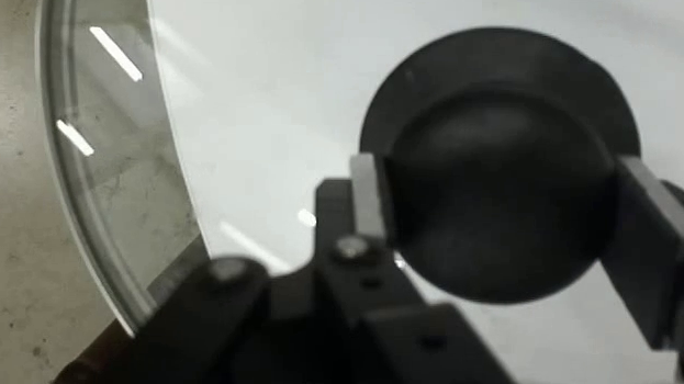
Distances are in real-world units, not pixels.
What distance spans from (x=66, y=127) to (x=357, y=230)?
0.431 feet

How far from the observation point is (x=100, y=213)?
0.806 feet

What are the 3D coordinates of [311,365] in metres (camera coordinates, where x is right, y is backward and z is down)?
(-0.005, -0.123, 0.026)

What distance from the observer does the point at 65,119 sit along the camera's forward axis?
0.773 feet

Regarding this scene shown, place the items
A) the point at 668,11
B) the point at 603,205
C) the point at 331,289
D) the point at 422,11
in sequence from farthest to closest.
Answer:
the point at 422,11 → the point at 668,11 → the point at 603,205 → the point at 331,289

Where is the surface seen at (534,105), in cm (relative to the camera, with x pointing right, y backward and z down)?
(3.7, -15.6, -1.7)

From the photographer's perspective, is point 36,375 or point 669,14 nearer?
point 669,14

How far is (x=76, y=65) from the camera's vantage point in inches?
9.12

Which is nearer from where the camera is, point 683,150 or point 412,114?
point 412,114

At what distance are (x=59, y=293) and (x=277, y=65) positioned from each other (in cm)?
108.6

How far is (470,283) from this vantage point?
0.163m

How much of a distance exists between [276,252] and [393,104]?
0.546 feet

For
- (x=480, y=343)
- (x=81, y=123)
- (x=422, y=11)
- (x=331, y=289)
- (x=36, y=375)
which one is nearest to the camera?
(x=480, y=343)

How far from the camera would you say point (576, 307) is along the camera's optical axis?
0.302m

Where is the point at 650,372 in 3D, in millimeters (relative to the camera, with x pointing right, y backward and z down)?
(112, -301, 65)

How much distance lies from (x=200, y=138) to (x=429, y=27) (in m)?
0.103

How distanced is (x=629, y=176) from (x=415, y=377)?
8.2cm

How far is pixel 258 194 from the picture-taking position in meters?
0.323

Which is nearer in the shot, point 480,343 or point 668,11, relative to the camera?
point 480,343

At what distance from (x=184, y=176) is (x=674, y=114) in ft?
0.613

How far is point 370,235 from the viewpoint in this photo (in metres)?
0.133

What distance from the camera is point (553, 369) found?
1.019 feet

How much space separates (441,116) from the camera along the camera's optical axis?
0.522ft
